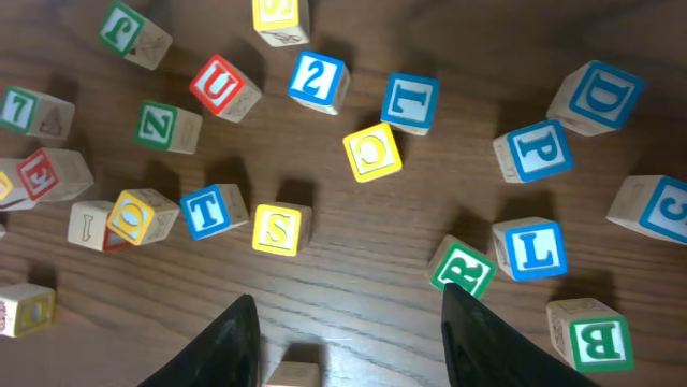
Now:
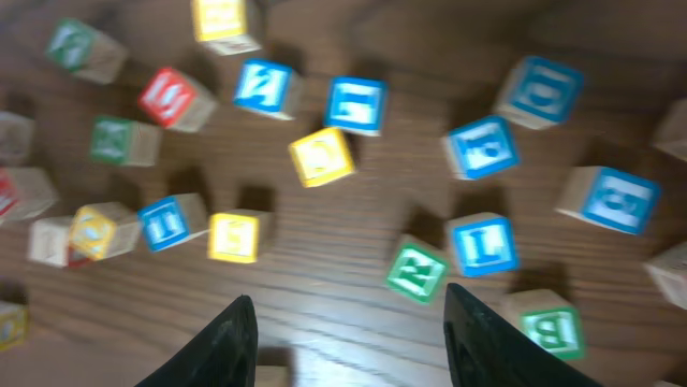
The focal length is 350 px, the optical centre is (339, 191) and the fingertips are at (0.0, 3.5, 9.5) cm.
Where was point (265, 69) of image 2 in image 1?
[317, 62]
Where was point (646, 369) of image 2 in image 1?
out of view
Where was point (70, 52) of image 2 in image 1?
[122, 35]
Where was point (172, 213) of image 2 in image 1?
[212, 202]
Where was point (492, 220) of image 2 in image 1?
[544, 225]
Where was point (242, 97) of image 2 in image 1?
[295, 88]
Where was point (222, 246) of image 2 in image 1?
[265, 238]
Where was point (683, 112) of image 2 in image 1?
out of view
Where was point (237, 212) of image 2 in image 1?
[279, 204]
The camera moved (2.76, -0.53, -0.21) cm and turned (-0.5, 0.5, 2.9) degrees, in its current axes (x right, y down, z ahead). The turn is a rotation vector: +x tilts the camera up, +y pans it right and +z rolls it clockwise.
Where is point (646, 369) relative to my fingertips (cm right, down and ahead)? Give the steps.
Match in image 1: out of view, so can't triangulate
Estimated depth: about 21.9 cm
Right of the camera: about 19.4 cm
Down from the camera: about 11.2 cm
From the fingertips = (right, down, depth) - fingertips = (19.4, 11.2, 21.9) - (0.0, 3.5, 9.5) = (19.4, 7.7, 12.4) cm
Would closing now pinch that exact spot? no
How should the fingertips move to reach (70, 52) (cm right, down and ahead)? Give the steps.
Match in image 1: (122, 35)
Lens distortion: small
Without the rotation = (122, 35) rotated by (0.5, -0.5, -2.9) degrees = (109, 42)
Parallax in x = 109 - 70 = 39 px
Pixels from centre = 109 - 339 = -230 px
Depth = (focal length * move right - pixels from centre * move ahead) / parallax = (350 * 2.76 - (-230) * (-0.21)) / 39 = (966 - 48.3) / 39 = 917.7 / 39 = 23.5 cm
Right of the camera: about -18.4 cm
Down from the camera: about -9.5 cm
From the fingertips = (right, down, depth) - fingertips = (-18.4, -9.5, 23.5) - (0.0, 3.5, 9.5) = (-18.4, -13.0, 14.0) cm
Would closing now pinch that exact spot? no
